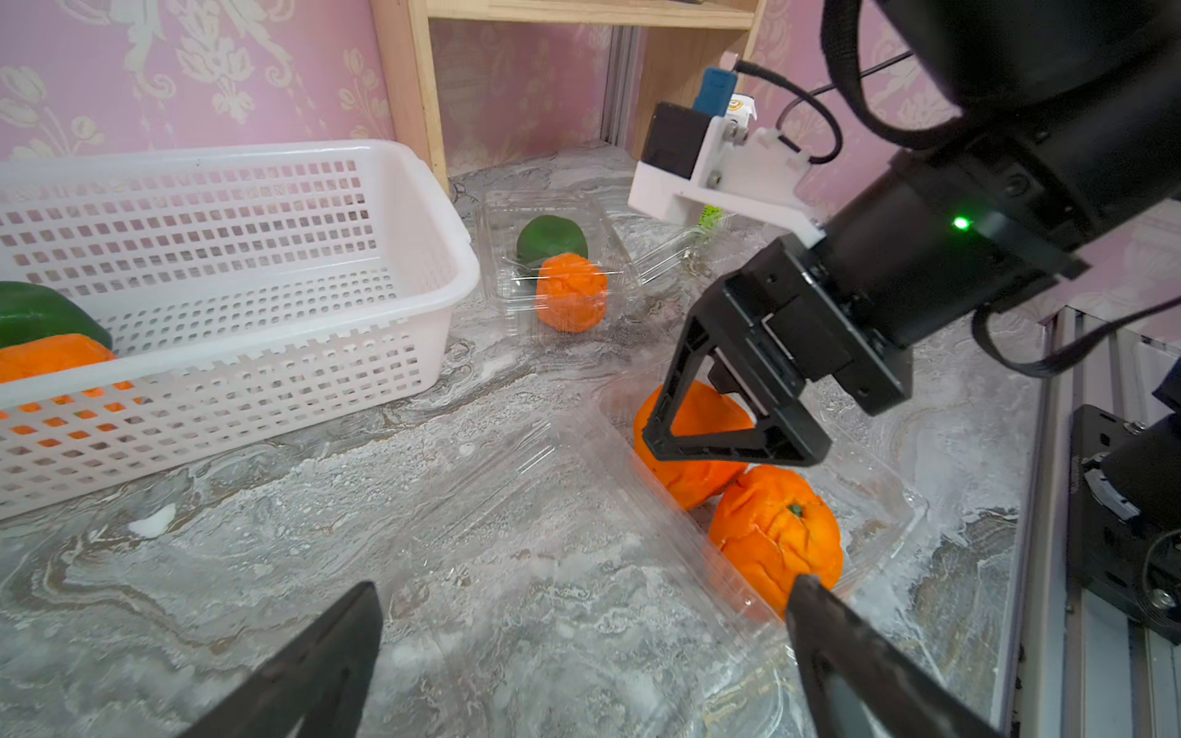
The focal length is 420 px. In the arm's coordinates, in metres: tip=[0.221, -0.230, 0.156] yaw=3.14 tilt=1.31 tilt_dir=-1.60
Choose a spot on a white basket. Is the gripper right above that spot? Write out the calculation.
White basket: pixel (254, 357)
Going straight down, the gripper lands at: (553, 727)
Error right in the picture ≈ -0.167 m
Error up in the picture ≈ 0.127 m
Picture right, in the arm's axes = (cos(yaw), sin(yaw)) = (cos(3.14), sin(3.14)) = (-1.000, 0.002)
Picture up, in the arm's axes = (-sin(yaw), cos(yaw)) = (-0.002, -1.000)
Move = error right · picture right + error up · picture up = -0.167 · (-1.000, 0.002) + 0.127 · (-0.002, -1.000) = (0.167, -0.127) m
Goal = tip + move = (0.221, -0.230) + (0.167, -0.127) = (0.388, -0.357) m
Length of the move = √(0.167² + (-0.127)²) = 0.210 m
Lined up (within 0.02 m)? 0.210 ≥ 0.02, so no
